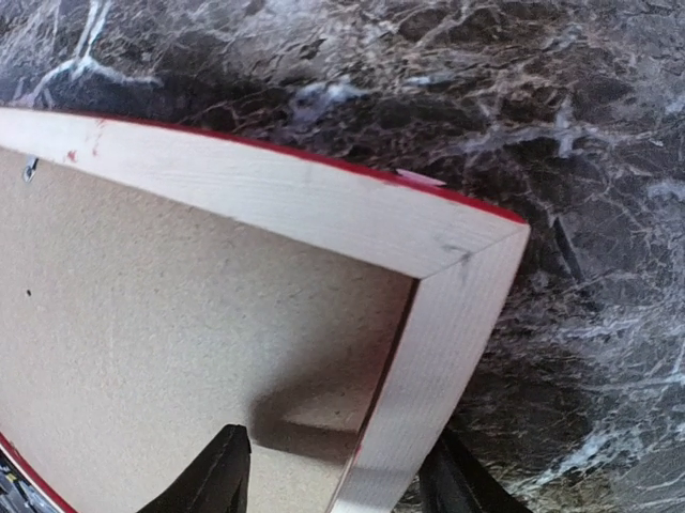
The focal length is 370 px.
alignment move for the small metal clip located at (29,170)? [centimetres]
12.2 centimetres to the left; 7.2 centimetres up.
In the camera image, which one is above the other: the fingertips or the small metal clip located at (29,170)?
The small metal clip located at (29,170).
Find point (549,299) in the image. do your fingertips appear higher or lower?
Lower.
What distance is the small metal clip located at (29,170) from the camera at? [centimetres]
10.9 centimetres.
